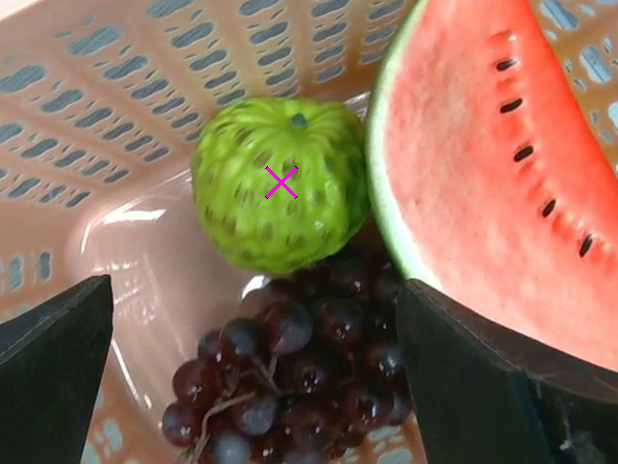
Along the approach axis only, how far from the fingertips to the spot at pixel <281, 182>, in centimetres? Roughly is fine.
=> 5 centimetres
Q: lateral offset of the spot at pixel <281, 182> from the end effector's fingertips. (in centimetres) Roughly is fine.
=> 1 centimetre right
